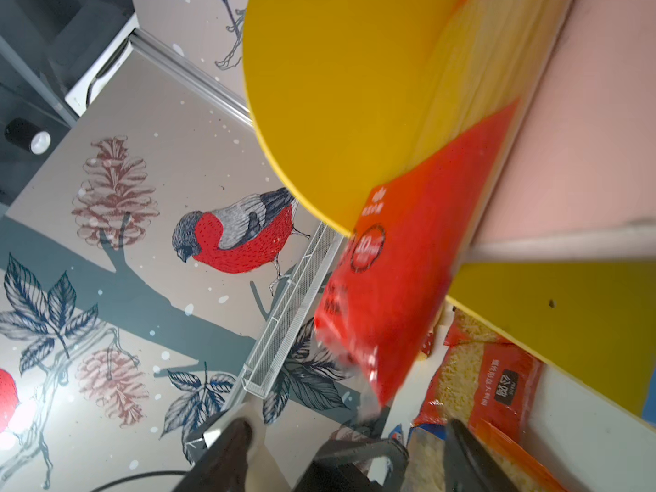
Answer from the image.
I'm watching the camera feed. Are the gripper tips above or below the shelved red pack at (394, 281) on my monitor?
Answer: Below
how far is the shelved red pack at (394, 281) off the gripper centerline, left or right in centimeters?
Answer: Right 1.8 centimeters
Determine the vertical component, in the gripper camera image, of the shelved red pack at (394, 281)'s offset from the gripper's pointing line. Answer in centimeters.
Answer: Up 3.1 centimeters
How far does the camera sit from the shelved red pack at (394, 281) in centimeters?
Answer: About 11.0 centimeters
